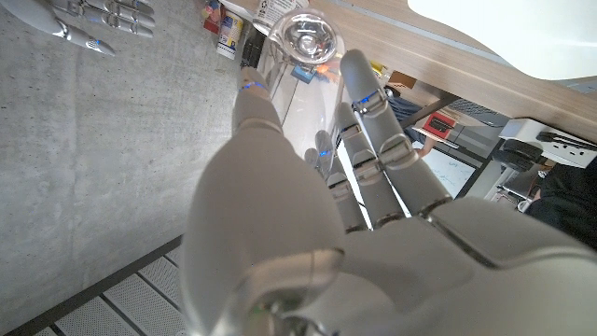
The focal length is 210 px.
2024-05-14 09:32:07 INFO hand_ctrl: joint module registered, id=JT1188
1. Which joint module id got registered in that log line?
The registered joint module id is JT1188.
2. camera to the spot at (396,91) distance pls
Answer in inches.
Looks like 42.6 in.
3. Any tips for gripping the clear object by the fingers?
Close the fingers slowly and with light force, since it's see-through and may be fragile or slippery.
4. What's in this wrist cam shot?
A grey robot hand reaches around a clear, transparent object beside a wooden surface cluttered with small items, with a concrete-like grey surface on the left and part of another robot hand at the top left.
5. Which is the more distant of the spot at (64,113) and the point at (508,29)?
I'd go with the spot at (64,113).
